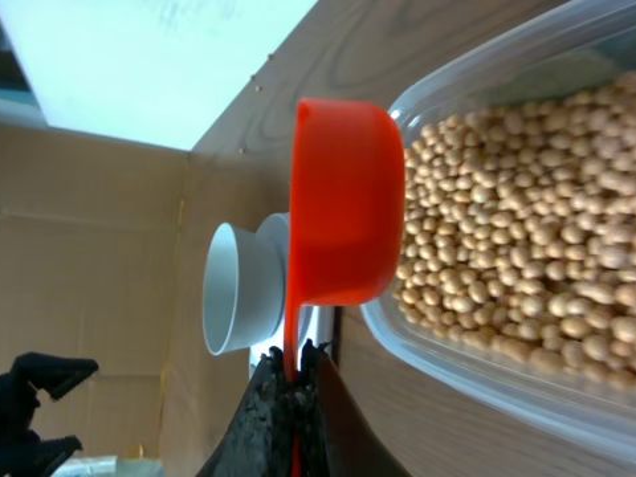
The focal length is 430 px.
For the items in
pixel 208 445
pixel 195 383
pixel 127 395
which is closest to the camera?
pixel 208 445

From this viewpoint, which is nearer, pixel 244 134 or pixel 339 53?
pixel 339 53

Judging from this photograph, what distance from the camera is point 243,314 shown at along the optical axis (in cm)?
34.0

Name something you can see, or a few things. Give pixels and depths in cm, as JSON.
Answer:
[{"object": "scoop", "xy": [347, 199], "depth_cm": 9.5}, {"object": "beans", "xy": [553, 227], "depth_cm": 14.8}]

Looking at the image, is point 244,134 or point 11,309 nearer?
point 244,134

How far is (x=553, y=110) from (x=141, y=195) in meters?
1.085

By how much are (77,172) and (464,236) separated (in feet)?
3.548

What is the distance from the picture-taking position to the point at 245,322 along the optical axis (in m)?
0.344

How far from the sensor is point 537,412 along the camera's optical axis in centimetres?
12.2

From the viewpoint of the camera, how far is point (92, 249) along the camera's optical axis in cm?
103.2

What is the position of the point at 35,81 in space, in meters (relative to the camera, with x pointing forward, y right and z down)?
(0.752, -0.526, -0.293)

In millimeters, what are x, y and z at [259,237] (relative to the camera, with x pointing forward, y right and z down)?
(383, -53, -1)

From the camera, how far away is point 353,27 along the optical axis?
15.37 inches

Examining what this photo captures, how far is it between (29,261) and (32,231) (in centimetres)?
7.3

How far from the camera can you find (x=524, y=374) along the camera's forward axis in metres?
0.136

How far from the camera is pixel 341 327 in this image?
354 mm

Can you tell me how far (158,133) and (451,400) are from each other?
94.6cm

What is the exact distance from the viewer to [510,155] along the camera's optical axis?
166 millimetres
